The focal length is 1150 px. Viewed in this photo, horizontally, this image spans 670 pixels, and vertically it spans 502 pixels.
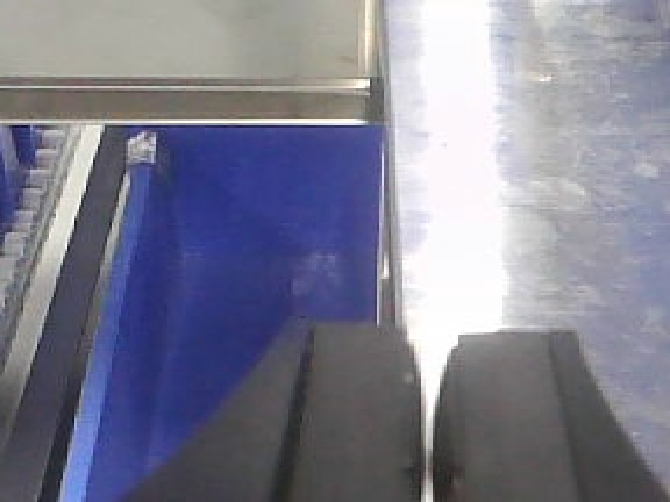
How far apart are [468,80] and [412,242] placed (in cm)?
11.1

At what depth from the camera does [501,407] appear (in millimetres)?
102

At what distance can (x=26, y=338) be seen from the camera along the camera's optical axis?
45.04 inches

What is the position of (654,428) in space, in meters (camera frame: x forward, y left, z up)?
(0.291, -0.080, -0.044)

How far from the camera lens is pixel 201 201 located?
3.763ft

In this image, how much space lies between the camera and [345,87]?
613mm

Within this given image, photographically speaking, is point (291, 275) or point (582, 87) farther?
point (291, 275)

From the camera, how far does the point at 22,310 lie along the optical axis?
3.858 ft

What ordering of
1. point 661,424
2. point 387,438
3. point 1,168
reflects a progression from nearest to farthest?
point 387,438 → point 661,424 → point 1,168

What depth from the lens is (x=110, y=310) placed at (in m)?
0.929

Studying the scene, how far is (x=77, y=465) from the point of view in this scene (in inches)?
32.11

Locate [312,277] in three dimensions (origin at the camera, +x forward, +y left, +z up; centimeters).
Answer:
(115.4, 2.0, -2.6)

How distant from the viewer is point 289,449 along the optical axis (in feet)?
0.320

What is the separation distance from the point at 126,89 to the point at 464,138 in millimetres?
264

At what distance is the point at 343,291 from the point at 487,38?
677 millimetres

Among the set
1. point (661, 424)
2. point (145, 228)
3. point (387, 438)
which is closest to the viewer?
point (387, 438)

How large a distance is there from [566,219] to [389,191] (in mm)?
78

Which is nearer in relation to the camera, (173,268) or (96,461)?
(96,461)

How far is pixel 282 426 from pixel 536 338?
2.9cm

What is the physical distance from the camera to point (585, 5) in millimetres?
503

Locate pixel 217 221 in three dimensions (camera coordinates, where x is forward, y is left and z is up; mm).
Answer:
(1160, 116, 29)

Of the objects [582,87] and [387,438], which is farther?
[582,87]

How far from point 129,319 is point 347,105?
0.395m
